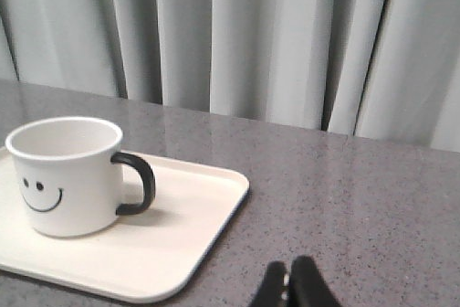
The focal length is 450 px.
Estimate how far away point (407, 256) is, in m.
0.437
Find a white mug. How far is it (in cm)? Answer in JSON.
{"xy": [81, 144], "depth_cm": 44.8}
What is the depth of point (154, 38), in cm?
74.8
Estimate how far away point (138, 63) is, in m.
0.744
